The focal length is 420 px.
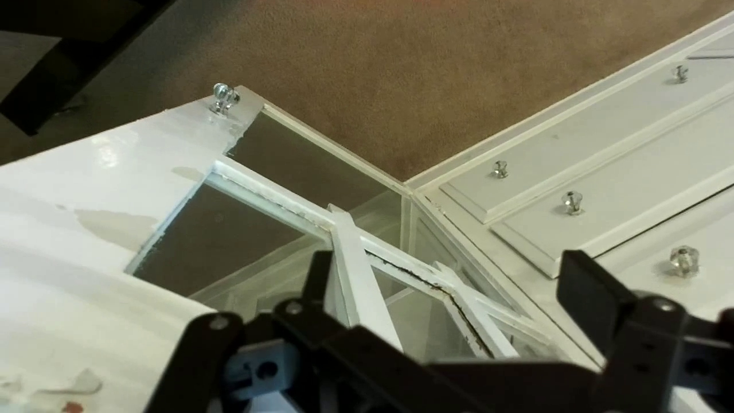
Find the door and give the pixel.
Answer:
[360, 269]

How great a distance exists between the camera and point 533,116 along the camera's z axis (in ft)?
3.654

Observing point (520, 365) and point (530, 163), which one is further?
point (530, 163)

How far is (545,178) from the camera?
81.5 centimetres

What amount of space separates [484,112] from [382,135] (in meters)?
0.276

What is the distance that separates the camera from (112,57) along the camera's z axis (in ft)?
2.666

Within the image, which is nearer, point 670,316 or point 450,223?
point 670,316

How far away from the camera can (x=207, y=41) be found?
0.929m

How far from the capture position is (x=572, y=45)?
1081 millimetres

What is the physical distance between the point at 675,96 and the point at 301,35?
31.90 inches

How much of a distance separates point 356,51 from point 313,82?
0.408ft

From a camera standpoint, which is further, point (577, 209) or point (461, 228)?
point (461, 228)

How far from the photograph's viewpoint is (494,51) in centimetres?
105.0

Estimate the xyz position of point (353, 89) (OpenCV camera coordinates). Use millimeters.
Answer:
(-39, -290, 1017)

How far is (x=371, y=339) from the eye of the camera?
0.094m

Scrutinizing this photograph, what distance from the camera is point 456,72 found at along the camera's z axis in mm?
1050

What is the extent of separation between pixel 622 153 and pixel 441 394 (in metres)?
0.838

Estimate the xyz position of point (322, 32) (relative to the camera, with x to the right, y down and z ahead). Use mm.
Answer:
(-108, -405, 964)
